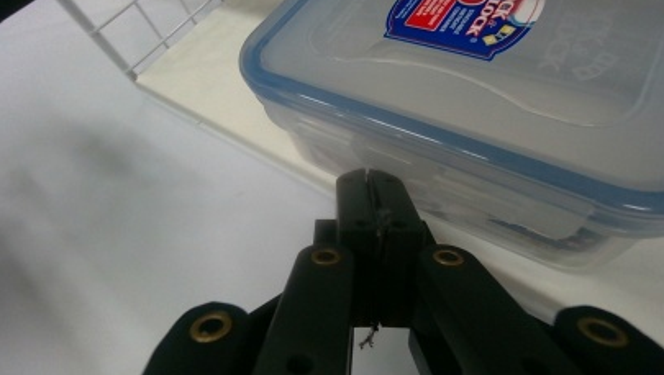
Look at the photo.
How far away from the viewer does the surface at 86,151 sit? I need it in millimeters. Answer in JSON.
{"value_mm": 203}
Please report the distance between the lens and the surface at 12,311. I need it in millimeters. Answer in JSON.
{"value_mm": 156}
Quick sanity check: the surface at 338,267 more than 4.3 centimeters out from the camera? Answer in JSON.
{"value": true}
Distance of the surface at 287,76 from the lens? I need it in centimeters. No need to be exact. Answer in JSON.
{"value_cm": 11}
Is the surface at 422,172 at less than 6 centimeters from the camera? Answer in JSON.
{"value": false}
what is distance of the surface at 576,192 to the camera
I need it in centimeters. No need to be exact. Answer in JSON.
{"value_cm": 8}
